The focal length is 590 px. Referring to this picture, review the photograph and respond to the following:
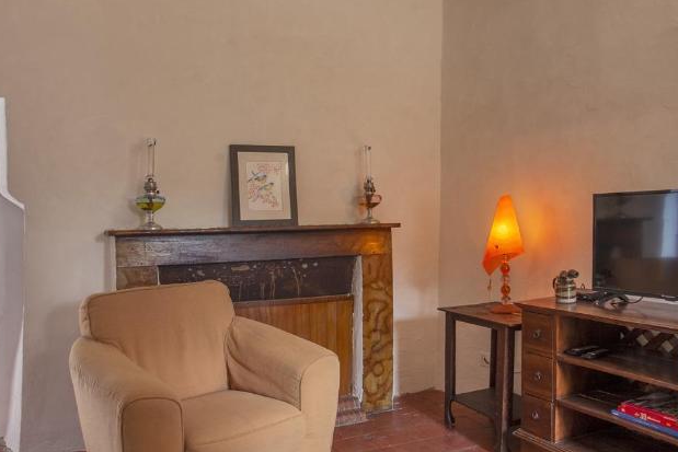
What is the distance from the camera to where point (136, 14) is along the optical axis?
9.80 ft

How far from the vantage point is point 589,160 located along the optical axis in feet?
9.69

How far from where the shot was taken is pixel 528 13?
3.25 metres

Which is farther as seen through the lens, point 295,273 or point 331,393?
point 295,273

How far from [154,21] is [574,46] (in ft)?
7.15

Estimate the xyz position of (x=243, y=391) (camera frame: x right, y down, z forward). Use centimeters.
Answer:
(-41, 70, 252)

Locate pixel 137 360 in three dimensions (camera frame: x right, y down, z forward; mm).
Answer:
(-848, 563, 2441)

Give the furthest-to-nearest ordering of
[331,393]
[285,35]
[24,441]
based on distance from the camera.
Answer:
[285,35], [24,441], [331,393]

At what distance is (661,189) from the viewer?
8.45ft

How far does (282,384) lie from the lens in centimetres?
233

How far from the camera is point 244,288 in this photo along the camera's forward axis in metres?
3.21

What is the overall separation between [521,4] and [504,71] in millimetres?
371

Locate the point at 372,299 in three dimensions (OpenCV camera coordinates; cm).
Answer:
(20, 43, 353)

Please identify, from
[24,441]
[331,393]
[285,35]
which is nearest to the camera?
[331,393]

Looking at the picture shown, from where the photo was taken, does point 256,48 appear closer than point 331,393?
No

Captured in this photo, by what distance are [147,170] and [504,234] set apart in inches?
75.8

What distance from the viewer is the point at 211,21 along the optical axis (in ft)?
10.4

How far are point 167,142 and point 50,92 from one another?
62 centimetres

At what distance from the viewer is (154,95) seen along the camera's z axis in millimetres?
3045

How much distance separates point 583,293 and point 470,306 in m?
0.68

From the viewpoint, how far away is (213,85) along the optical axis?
3.18m

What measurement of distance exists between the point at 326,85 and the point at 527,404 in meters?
2.03
